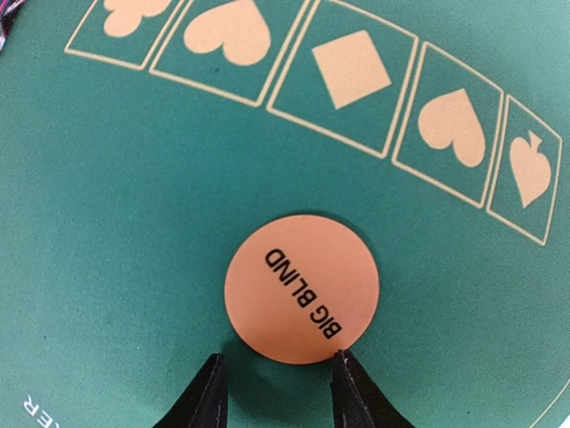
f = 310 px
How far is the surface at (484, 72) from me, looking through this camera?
About 101 mm.

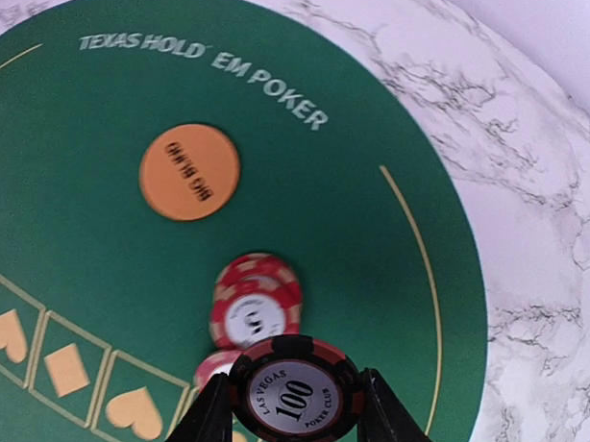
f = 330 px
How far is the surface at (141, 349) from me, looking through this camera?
About 146 mm.

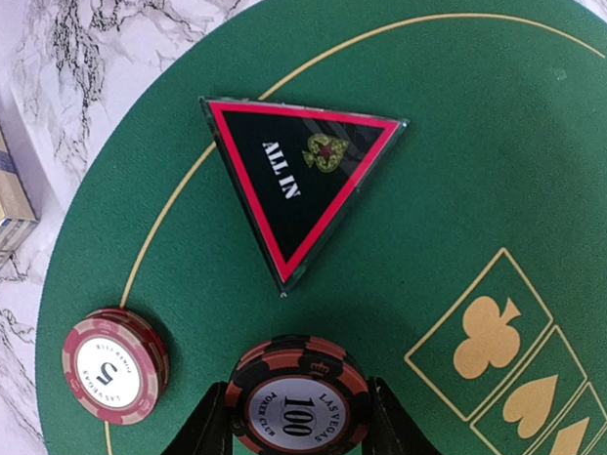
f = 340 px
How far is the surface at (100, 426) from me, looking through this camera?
About 101 mm.

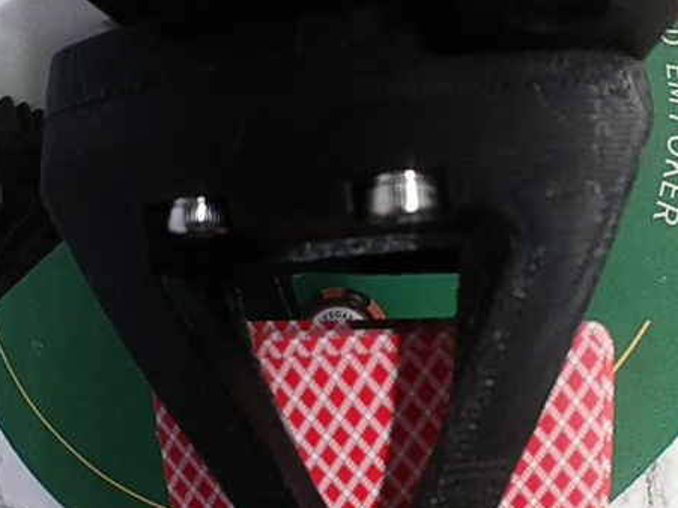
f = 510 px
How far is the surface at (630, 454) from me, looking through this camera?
About 155 mm.

